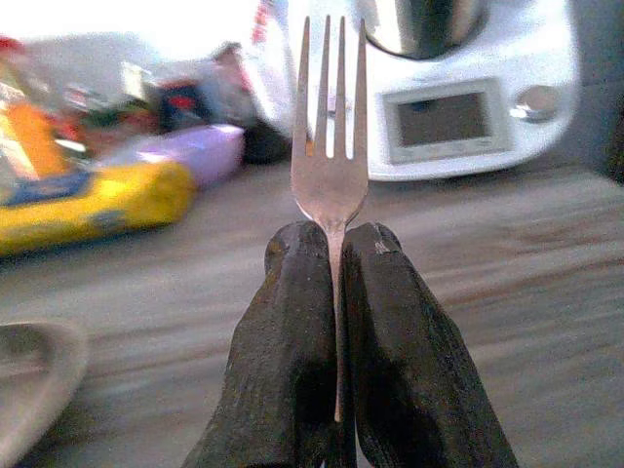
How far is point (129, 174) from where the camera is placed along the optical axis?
0.42m

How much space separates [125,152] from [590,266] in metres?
0.57

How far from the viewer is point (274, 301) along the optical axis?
0.220 feet

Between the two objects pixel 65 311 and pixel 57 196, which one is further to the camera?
pixel 57 196

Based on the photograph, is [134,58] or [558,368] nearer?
[558,368]

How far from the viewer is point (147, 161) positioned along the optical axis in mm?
465

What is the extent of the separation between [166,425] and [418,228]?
0.24m

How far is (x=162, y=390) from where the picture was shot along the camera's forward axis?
218 mm

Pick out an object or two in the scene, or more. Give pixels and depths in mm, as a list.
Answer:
- fork (330,183): 117 mm

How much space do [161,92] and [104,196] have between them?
290 mm

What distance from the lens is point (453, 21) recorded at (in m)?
0.40

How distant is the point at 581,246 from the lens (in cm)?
27.3

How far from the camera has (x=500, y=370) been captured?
0.19 metres

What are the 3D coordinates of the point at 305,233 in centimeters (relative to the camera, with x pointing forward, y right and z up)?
(9.0, -0.2, -0.1)

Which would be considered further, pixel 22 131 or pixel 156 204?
pixel 22 131

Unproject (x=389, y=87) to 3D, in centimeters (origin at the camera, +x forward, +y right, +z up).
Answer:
(41.1, 7.9, 14.8)

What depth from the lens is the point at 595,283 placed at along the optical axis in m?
0.24

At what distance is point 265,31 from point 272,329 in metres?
0.62
